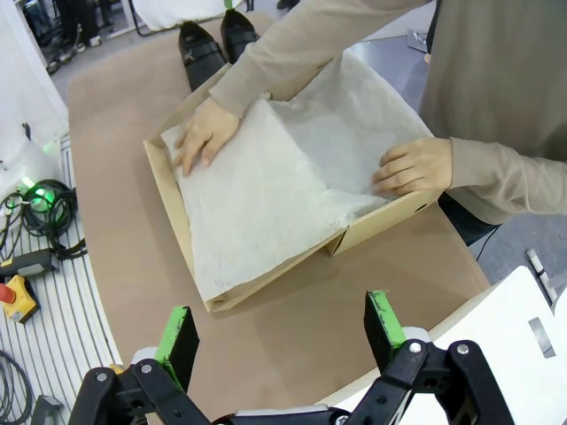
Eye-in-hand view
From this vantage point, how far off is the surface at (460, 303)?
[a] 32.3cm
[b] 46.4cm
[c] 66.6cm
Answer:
[b]
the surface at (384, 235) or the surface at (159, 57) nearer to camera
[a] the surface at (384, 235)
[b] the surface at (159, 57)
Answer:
[a]
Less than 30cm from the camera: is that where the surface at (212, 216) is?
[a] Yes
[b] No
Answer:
[b]
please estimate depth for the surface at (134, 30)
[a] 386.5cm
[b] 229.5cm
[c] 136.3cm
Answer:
[b]
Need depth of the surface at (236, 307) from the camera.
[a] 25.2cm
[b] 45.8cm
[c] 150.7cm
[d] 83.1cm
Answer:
[b]
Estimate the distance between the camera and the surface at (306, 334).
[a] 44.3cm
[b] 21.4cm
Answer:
[a]
